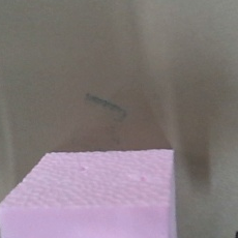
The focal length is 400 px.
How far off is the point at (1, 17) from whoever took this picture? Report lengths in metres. 0.180
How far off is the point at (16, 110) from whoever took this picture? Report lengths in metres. 0.189
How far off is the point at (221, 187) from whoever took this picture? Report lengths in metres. 0.184
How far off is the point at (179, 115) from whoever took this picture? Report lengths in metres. 0.179
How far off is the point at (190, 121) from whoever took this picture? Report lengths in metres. 0.178
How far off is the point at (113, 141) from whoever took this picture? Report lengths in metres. 0.186
